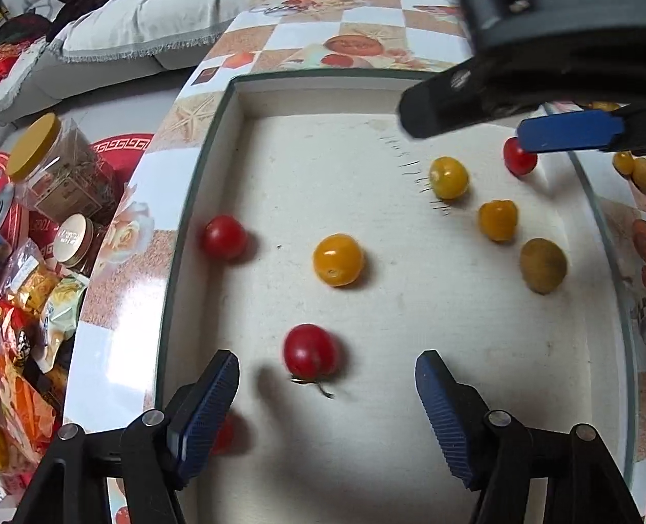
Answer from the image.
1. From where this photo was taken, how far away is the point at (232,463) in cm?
11.6
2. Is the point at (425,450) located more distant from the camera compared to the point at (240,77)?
No
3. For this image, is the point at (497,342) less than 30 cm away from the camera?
Yes
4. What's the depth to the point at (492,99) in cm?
6.3
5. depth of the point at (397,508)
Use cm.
10.4
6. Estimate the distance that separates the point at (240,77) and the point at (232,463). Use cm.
21.5
